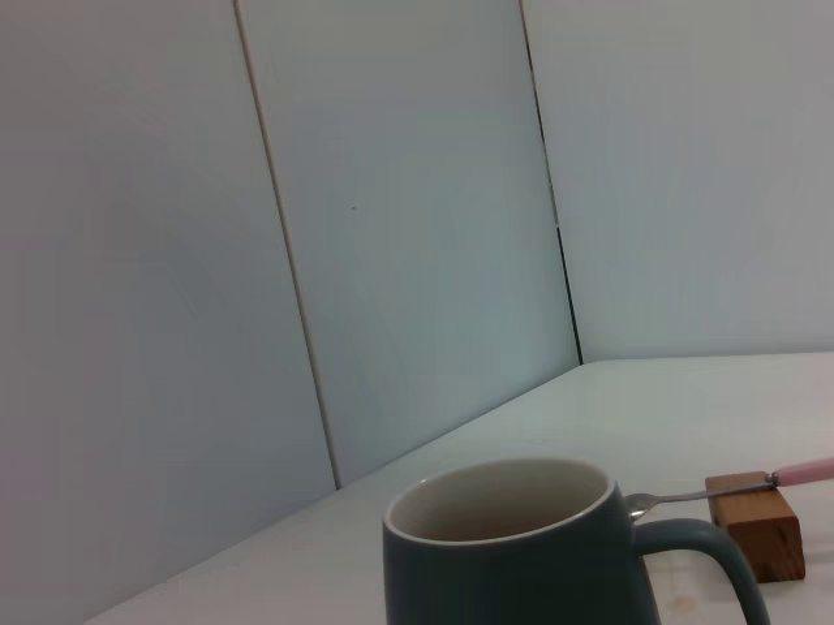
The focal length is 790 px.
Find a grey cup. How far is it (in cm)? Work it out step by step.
Location: (521, 554)
Endpoints: (383, 541), (733, 541)
Size in pixels = 733 - 383 = 350 px
Actual size ~ 10.2 cm
Distance from the camera = focal length * actual size / size in pixels = 790 * 10.2 / 350 = 23.0 cm
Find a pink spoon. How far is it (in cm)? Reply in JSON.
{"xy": [803, 473], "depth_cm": 36.1}
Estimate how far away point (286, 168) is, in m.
0.57
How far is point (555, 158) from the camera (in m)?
0.82
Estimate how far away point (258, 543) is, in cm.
51.0
